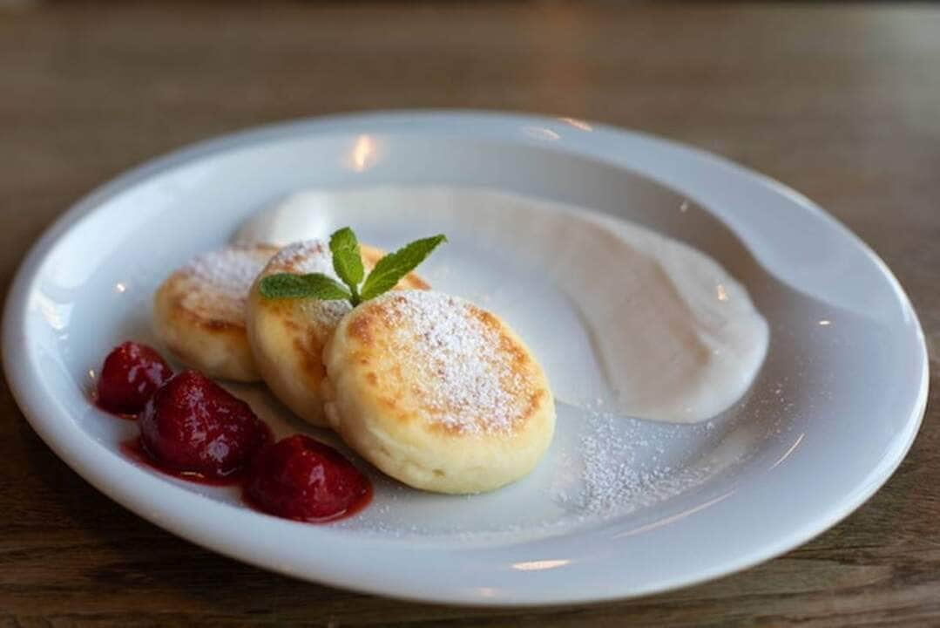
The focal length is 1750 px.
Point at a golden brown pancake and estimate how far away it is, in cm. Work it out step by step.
Position in the image: (438, 392)
Opposite edges: (333, 335), (544, 450)
Span in the image = sqrt((544 - 333)^2 + (450 - 335)^2) = 240 px
True span ≈ 6.4 cm
Distance from the camera = focal length * true span / span in the image = 1750 * 6.4 / 240 = 46.7 cm
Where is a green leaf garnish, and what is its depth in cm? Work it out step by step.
Position in the image: (351, 272)
Opposite edges: (262, 293), (447, 240)
Span in the image = sqrt((447 - 262)^2 + (293 - 240)^2) = 192 px
True span ≈ 5.5 cm
Distance from the camera = focal length * true span / span in the image = 1750 * 5.5 / 192 = 50.1 cm
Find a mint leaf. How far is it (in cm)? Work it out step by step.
Position in the image: (302, 287)
Opposite edges: (259, 285), (348, 291)
Span in the image = sqrt((348 - 259)^2 + (291 - 285)^2) = 89 px
True span ≈ 2.6 cm
Distance from the camera = focal length * true span / span in the image = 1750 * 2.6 / 89 = 51.1 cm
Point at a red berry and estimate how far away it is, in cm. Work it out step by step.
Position in the image: (200, 427)
Opposite edges: (143, 412), (262, 445)
Span in the image = sqrt((262 - 143)^2 + (445 - 412)^2) = 123 px
True span ≈ 3.3 cm
Distance from the camera = focal length * true span / span in the image = 1750 * 3.3 / 123 = 47.0 cm
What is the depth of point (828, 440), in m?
0.462
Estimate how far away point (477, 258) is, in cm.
59.2
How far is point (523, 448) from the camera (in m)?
0.467
